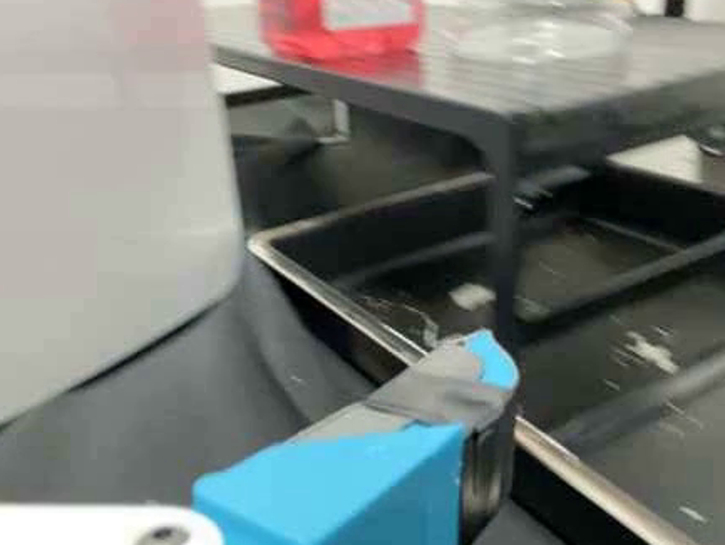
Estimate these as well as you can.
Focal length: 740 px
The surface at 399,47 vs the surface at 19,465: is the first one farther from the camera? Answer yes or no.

yes

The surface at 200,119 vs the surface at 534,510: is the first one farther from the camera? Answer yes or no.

yes

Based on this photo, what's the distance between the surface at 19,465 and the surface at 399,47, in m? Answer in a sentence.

The distance from the surface at 19,465 to the surface at 399,47 is 0.275 metres.

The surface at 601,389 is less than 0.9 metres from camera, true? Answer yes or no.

yes

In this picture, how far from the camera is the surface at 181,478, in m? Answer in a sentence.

Seen from the camera, the surface at 181,478 lies at a depth of 0.326 metres.

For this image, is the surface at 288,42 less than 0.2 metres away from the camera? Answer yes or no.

no

